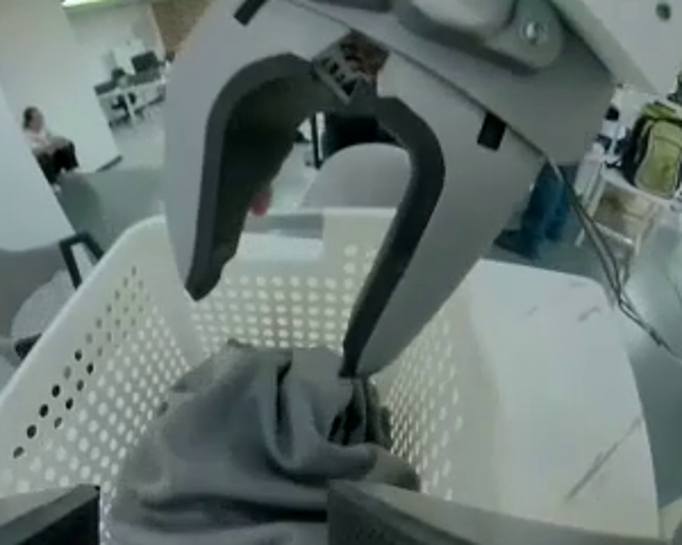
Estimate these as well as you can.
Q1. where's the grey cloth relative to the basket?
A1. The grey cloth is in the white basket.

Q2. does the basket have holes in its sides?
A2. Yes, its sides are full of small round holes.

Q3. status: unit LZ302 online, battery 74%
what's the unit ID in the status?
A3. LZ302

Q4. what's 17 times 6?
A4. 102

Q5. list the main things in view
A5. robot gripper, laundry basket, grey cloth, table, people, backpack

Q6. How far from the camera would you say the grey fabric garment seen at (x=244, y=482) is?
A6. Around 162 millimetres.

